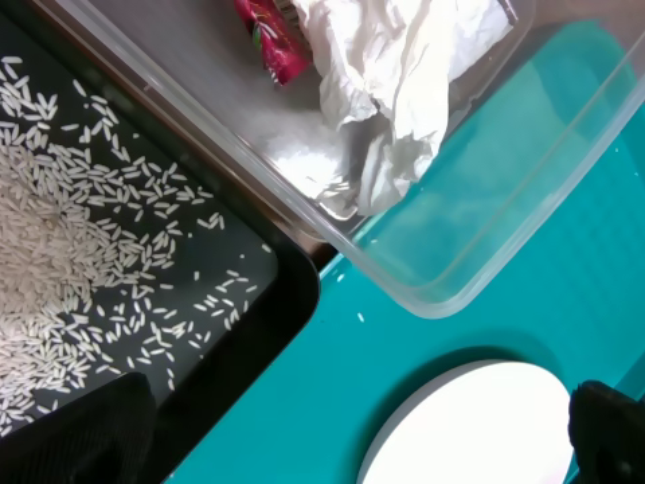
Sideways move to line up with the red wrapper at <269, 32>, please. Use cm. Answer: left by 3 cm
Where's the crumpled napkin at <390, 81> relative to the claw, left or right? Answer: right
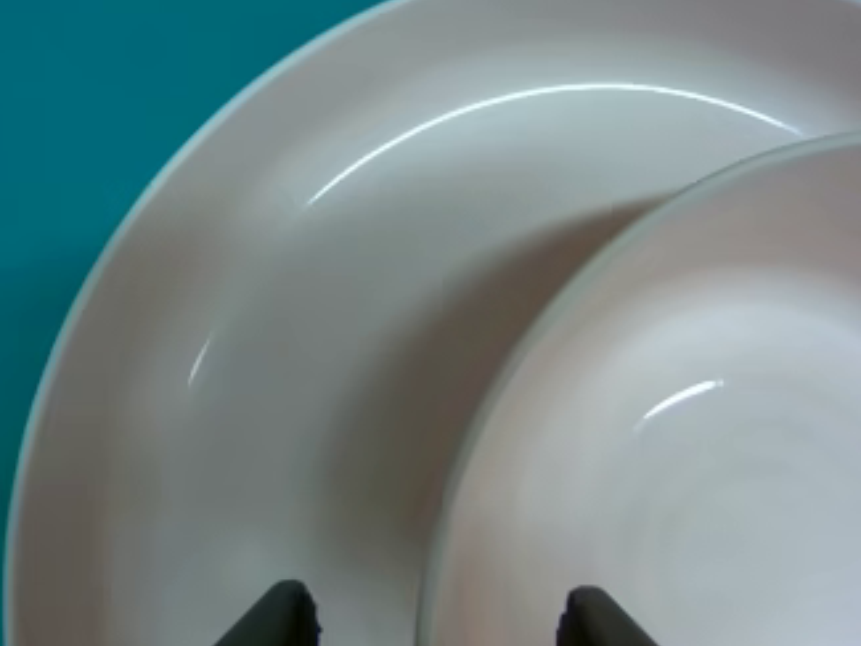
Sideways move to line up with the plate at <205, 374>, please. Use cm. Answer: left by 4 cm
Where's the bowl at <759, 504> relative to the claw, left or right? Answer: right
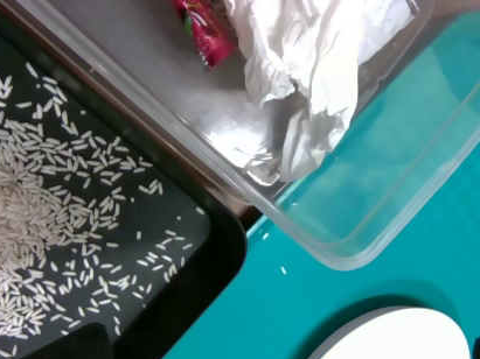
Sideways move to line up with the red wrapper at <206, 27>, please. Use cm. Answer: left by 4 cm
